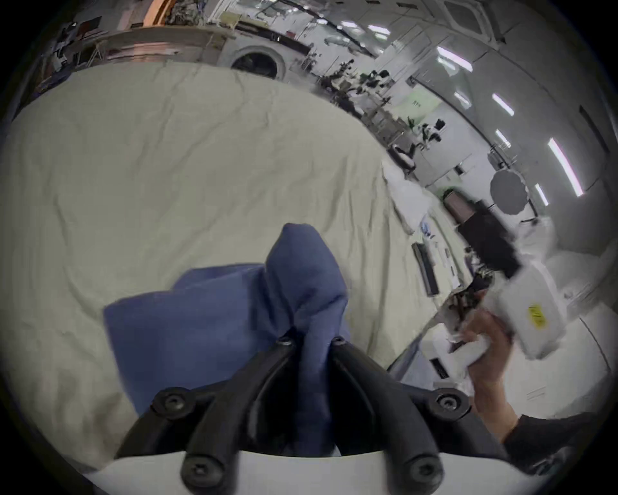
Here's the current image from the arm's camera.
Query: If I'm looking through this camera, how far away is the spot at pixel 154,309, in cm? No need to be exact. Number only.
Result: 11
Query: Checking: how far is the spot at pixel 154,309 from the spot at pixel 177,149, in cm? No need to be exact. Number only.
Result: 23
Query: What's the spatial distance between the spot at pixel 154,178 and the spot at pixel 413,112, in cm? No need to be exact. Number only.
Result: 558
